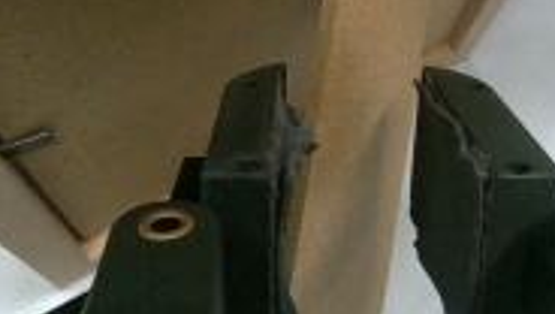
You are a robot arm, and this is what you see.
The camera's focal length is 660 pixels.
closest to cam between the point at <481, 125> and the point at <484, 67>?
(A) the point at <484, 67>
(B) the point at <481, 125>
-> (B) the point at <481, 125>
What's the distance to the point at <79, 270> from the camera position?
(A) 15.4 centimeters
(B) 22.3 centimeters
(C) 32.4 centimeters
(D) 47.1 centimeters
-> (A) 15.4 centimeters
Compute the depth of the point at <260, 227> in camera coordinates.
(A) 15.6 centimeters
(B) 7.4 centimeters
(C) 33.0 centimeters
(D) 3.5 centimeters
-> (B) 7.4 centimeters
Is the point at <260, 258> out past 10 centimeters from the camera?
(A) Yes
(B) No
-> (B) No
